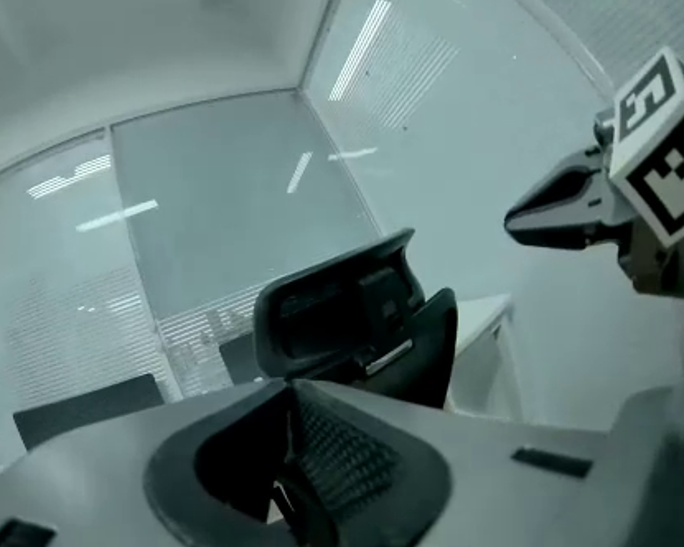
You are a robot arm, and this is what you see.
- the depth at the surface at [83, 289]?
- 75.8 cm.
- Let me know the depth of the surface at [200, 368].
- 94.8 cm.
- If I'm looking through this camera, how far away is the surface at [323, 74]?
- 127.2 cm.
